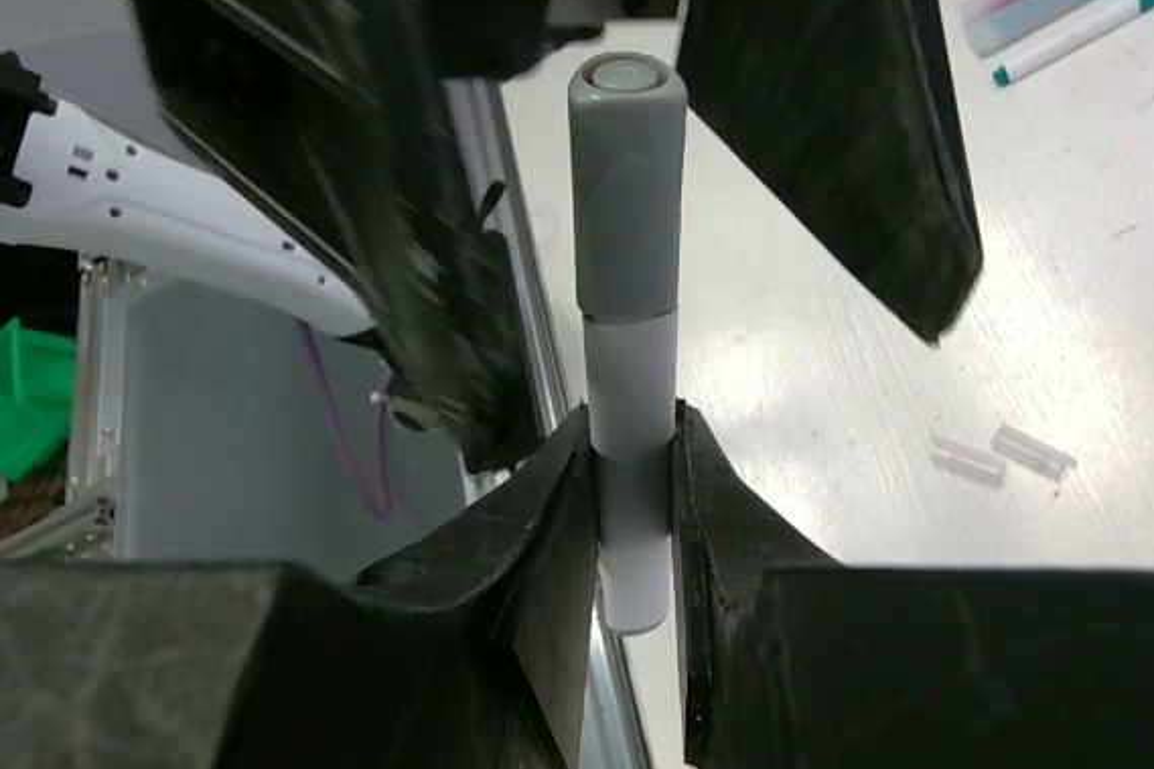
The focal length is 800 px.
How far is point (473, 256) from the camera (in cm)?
7.0
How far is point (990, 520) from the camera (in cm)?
45.1
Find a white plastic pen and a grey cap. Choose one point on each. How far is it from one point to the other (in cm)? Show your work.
White plastic pen: pixel (1128, 7), depth ≈ 50.2 cm
Grey cap: pixel (629, 98), depth ≈ 8.0 cm
Difference in the image plane ≈ 35.0 cm
Depth difference = 50.2 - 8.0 = 42.2 cm
Straight-line distance = √(difference in the image plane² + depth difference²) = √(35.0² + 42.2²) = 54.8 cm
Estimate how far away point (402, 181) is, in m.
0.07
